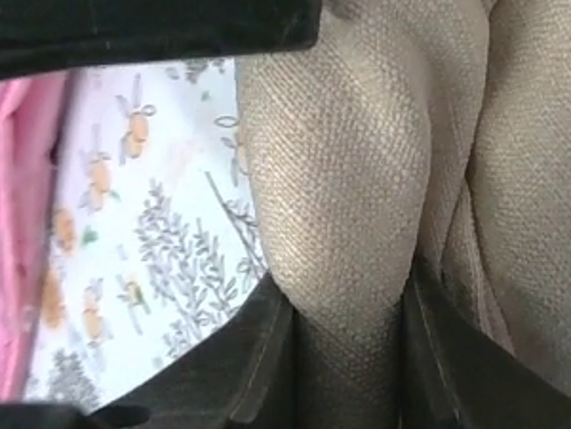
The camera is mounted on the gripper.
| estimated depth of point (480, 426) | 70 millimetres |
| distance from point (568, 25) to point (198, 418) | 86 millimetres |
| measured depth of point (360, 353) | 122 millimetres |
